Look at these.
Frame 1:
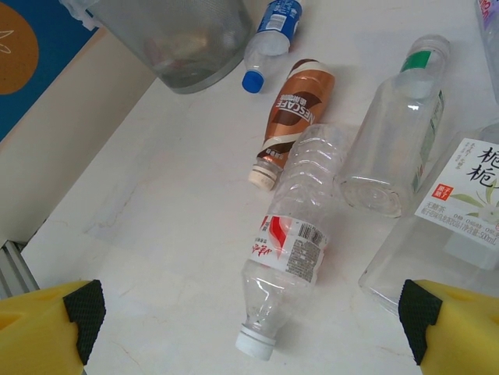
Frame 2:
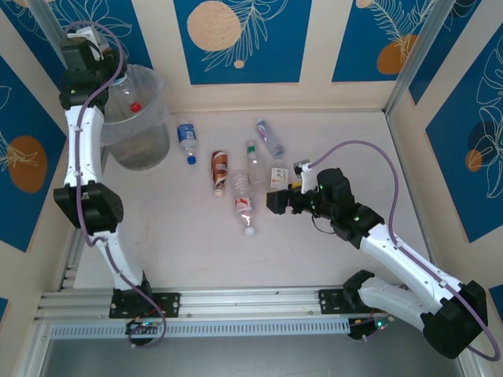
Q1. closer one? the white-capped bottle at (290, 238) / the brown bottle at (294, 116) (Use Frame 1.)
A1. the white-capped bottle

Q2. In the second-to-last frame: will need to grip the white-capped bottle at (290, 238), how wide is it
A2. 6.1 cm

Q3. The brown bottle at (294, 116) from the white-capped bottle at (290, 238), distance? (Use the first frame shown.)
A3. 15.8 cm

